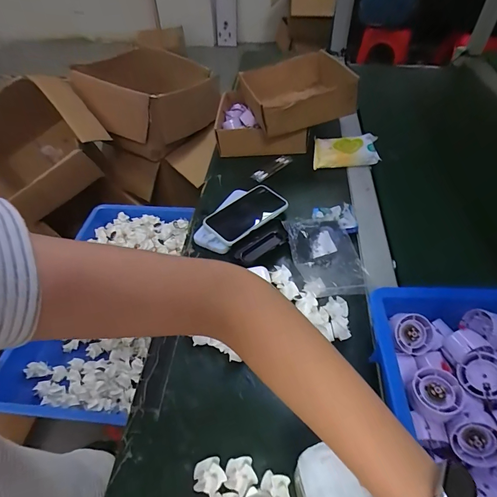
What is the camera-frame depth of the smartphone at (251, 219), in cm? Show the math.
Edges: (215, 234), (278, 194)
Real size across the line of sight ≈ 13.8 cm
Size in the image = √((278 - 215)² + (234 - 194)²) = 75 px
Focal length ≈ 320 px
Depth = focal length × real size / size in the image = 320 × 13.8 / 75 = 58.9 cm
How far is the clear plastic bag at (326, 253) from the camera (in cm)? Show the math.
Edges: (283, 223), (365, 293)
Real size across the line of sight ≈ 17.4 cm
Size in the image = √((365 - 283)² + (293 - 223)²) = 108 px
Depth = focal length × real size / size in the image = 320 × 17.4 / 108 = 51.6 cm
